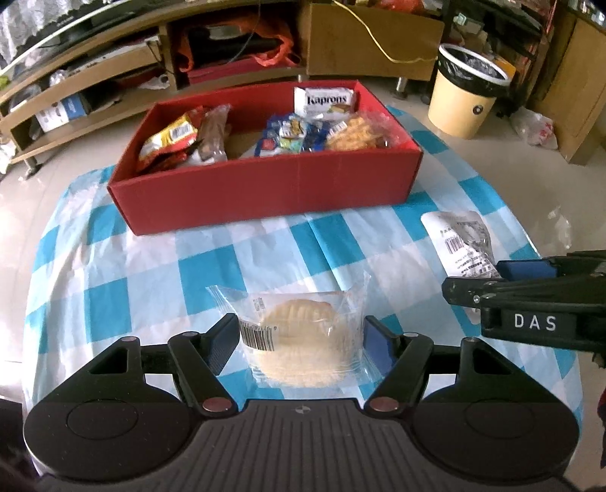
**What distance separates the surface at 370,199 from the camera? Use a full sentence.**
From the lens, the surface at 370,199 is about 26.7 centimeters away.

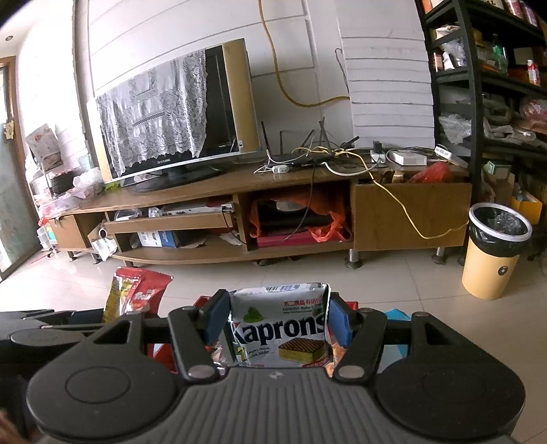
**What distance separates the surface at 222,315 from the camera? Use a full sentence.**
From the lens, the surface at 222,315 is about 11.9 centimeters away.

